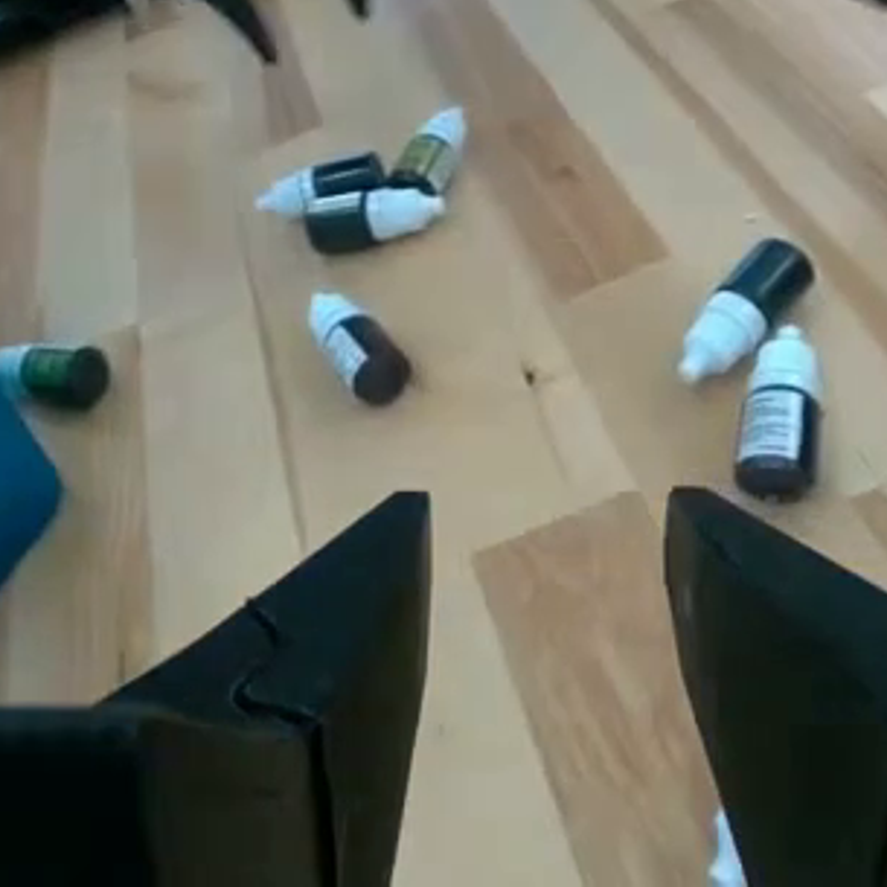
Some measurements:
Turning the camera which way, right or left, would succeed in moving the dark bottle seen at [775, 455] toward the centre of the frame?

right

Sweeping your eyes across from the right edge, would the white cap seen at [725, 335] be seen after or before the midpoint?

before

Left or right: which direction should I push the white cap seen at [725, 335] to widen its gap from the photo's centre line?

right

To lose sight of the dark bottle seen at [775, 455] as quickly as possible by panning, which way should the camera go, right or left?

left

